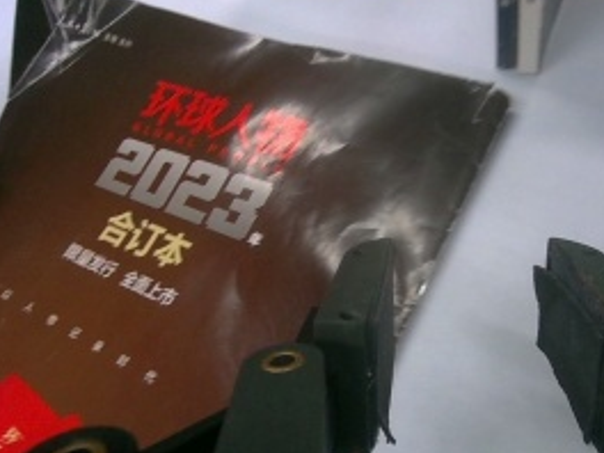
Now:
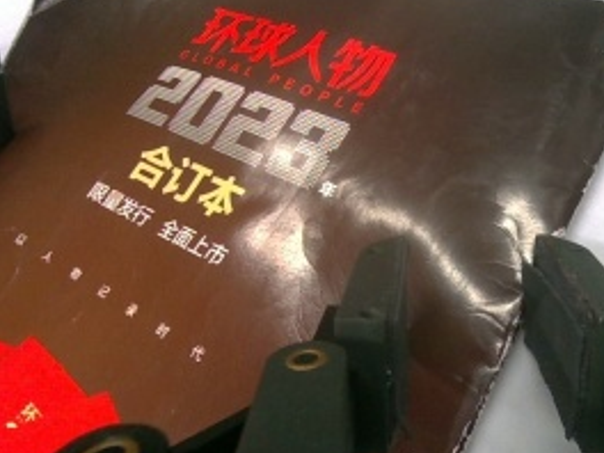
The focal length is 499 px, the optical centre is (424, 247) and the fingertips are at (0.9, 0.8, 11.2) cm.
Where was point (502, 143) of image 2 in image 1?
[389, 195]
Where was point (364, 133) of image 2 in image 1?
[284, 192]
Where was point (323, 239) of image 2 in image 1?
[252, 280]
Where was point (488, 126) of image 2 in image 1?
[378, 182]
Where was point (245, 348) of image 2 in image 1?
[190, 371]
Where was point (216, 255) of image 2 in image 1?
[167, 297]
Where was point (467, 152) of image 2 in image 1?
[363, 203]
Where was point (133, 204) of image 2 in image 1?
[101, 260]
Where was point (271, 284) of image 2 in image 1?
[211, 318]
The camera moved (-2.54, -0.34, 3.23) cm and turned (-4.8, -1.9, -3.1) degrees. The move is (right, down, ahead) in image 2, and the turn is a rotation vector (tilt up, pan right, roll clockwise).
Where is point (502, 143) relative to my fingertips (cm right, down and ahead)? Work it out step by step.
Match in image 1: (389, 195)
Lens distortion: small
With the camera's turn undone = (389, 195) rotated by (4.8, 1.9, 3.1) degrees = (409, 151)
Parallax in x = 409 − 502 = -93 px
Pixels from centre = 409 − 424 = -15 px
Depth = (focal length × move right − pixels from centre × move ahead) / parallax = (499 × (-2.54) − (-15) × 3.23) / (-93) = (-1267.46 − (-48.45)) / (-93) = -1219.01 / (-93) = 13.1 cm
Right of the camera = (x − centre x) × depth / focal length = (502 − 424) × 13.1 / 499 = 2.0 cm
Down from the camera = (y − centre y) × depth / focal length = (143 − 247) × 13.1 / 499 = -2.7 cm
From the fingertips = (right, down, depth) − fingertips = (2.0, -2.7, 13.1) − (0.9, 0.8, 11.2) = (1.1, -3.5, 1.9) cm
Between the fingers? no
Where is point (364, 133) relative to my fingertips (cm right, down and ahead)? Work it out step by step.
Match in image 1: (284, 192)
Lens distortion: small
With the camera's turn undone = (284, 192) rotated by (4.8, 1.9, 3.1) degrees = (304, 143)
Parallax in x = 304 − 364 = -60 px
Pixels from centre = 304 − 424 = -120 px
Depth = (focal length × move right − pixels from centre × move ahead) / parallax = (499 × (-2.54) − (-120) × 3.23) / (-60) = (-1267.46 − (-387.6)) / (-60) = -879.86 / (-60) = 14.7 cm
Right of the camera = (x − centre x) × depth / focal length = (364 − 424) × 14.7 / 499 = -1.8 cm
Down from the camera = (y − centre y) × depth / focal length = (133 − 247) × 14.7 / 499 = -3.4 cm
From the fingertips = (right, down, depth) − fingertips = (-1.8, -3.4, 14.7) − (0.9, 0.8, 11.2) = (-2.7, -4.2, 3.5) cm
Between the fingers? no
